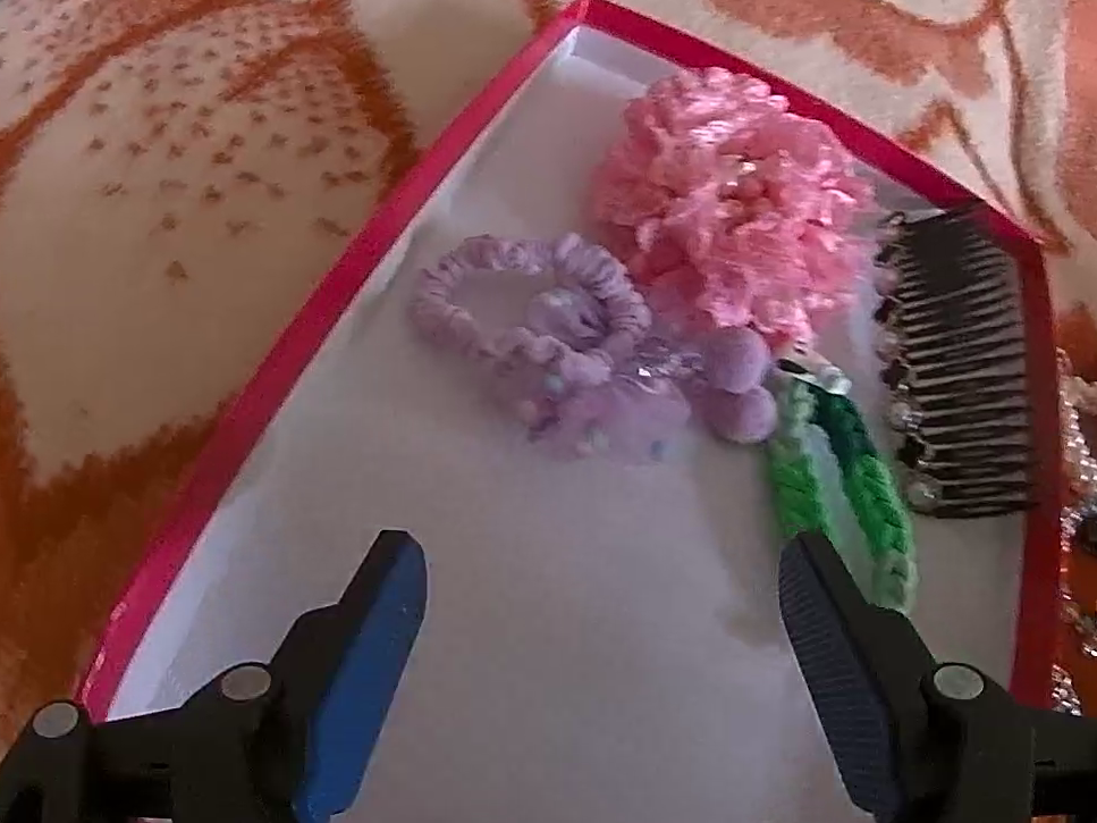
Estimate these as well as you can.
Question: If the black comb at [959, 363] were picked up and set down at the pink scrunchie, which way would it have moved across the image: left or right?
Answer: left

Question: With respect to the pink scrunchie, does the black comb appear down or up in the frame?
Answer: down

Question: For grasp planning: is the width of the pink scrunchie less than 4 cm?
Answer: No

